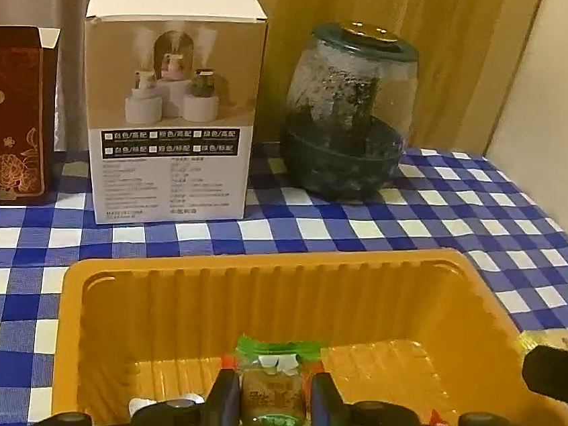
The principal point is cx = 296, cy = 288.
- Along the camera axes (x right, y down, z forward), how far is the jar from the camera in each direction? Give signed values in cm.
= [6.3, -13.2, 43.0]
